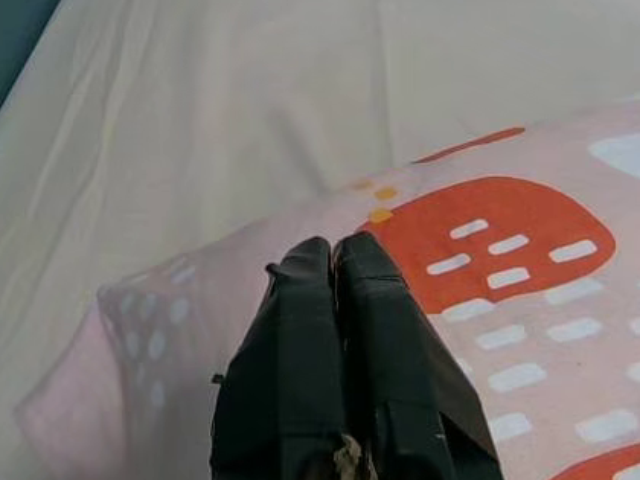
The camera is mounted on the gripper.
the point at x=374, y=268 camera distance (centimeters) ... 9.1
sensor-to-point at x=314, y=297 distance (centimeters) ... 8.0
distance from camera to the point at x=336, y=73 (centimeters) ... 54.3
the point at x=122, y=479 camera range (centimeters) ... 33.2
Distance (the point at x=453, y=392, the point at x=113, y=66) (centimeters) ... 59.1
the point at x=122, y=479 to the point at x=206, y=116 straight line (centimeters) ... 30.4
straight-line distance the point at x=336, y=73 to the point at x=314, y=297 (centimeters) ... 48.7
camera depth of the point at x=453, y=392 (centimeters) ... 7.3
